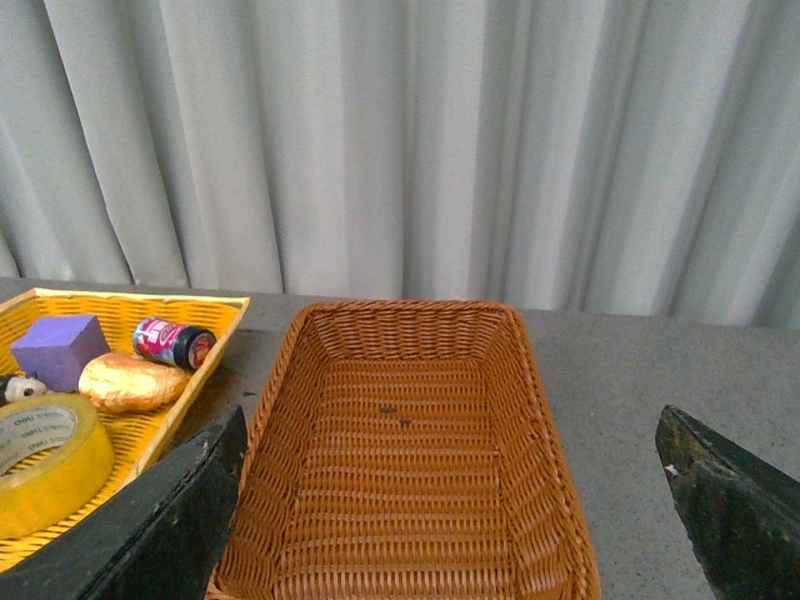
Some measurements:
Question for the scene: gripper goes 400 millimetres ahead in its facing direction — is the brown basket near (283, 413) still beyond it?
A. No B. Yes
Answer: A. No
In this wrist-cam shot, is the brown basket near (283, 413) on the left or the right side of the fingers?
A. right B. left
Answer: B. left
